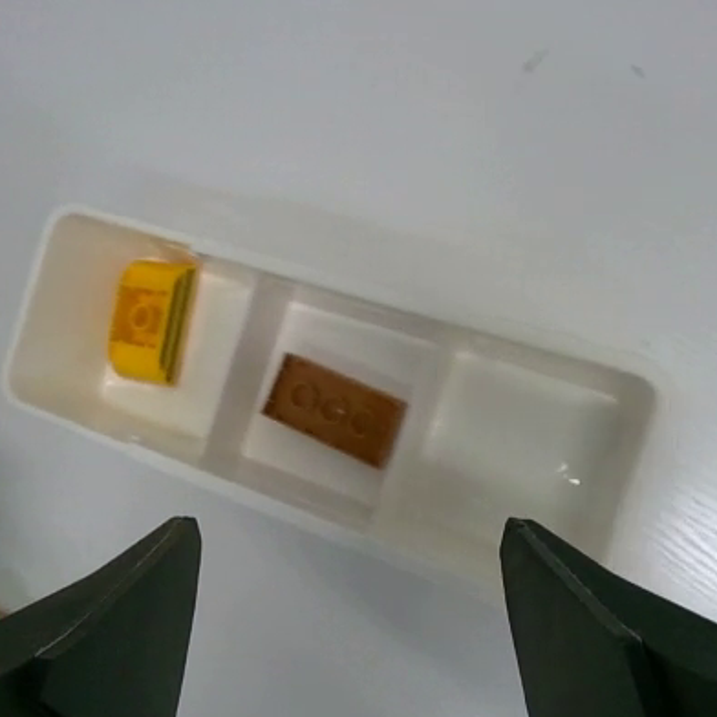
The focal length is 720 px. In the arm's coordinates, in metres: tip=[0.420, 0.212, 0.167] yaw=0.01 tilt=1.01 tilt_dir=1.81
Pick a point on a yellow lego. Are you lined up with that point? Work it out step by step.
Yellow lego: at (156, 291)
Where the gripper would land, going straight down: (489, 521)
Gap right in the picture ≈ -0.158 m
Gap up in the picture ≈ 0.114 m
Picture right, in the arm's axes = (cos(yaw), sin(yaw)) = (cos(0.01), sin(0.01)) = (1.000, 0.010)
Picture up, in the arm's axes = (-sin(yaw), cos(yaw)) = (-0.010, 1.000)
Move = gap right × picture right + gap up × picture up = -0.158 × (1.000, 0.010) + 0.114 × (-0.010, 1.000) = (-0.159, 0.112) m
Goal = tip + move = (0.420, 0.212) + (-0.159, 0.112) = (0.261, 0.324) m
Distance to move = √((-0.159)² + 0.112²) = 0.194 m
Lined up (within 0.02 m)? 0.194 ≥ 0.02, so no
